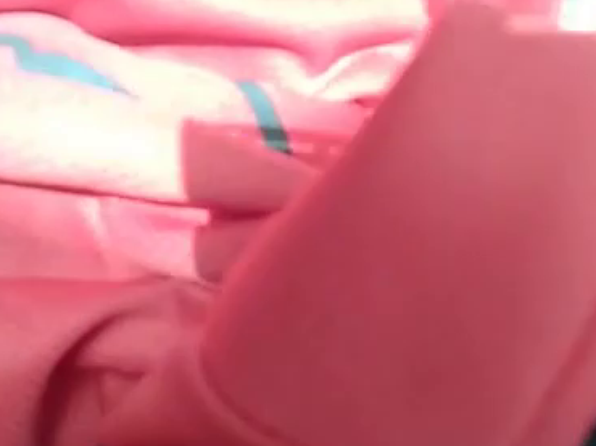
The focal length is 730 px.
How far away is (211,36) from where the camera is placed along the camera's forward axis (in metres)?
0.120

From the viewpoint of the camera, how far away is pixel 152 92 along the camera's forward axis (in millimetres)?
122

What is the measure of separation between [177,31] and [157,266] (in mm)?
41

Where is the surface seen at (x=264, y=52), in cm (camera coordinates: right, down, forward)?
(-0.5, -2.8, 12.2)

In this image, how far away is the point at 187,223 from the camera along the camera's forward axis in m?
0.132

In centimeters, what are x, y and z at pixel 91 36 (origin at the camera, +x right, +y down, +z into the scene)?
(-3.4, -3.1, 12.2)

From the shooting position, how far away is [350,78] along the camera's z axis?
4.85 inches

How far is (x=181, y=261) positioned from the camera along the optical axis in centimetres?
13.2

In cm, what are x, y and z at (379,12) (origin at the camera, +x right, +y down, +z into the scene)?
(1.3, -3.3, 11.9)

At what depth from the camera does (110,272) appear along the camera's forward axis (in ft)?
0.426

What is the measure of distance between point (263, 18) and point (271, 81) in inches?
0.40

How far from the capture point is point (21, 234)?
126 millimetres

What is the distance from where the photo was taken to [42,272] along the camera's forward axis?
12.7 centimetres

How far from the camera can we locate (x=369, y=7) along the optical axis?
4.68 inches
